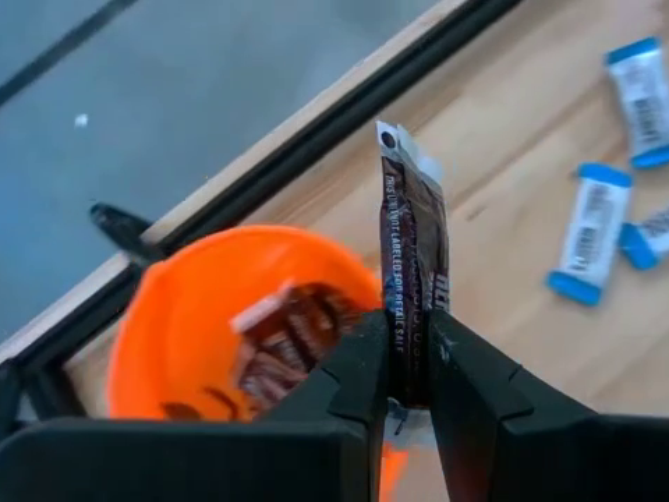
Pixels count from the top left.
the camera and the dark brown candy seen at <414, 251> less than 25 cm apart? Yes or no? Answer: Yes
what is distance between the spot at pixel <39, 48> and the spot at pixel <403, 262>
Answer in cm. Round it. Leave out the unit. Answer: 194
I want to know how far the dark brown candy seen at <414, 251> is from the spot at pixel <251, 321>. Answer in cm. Round it. Leave out the unit. Answer: 20
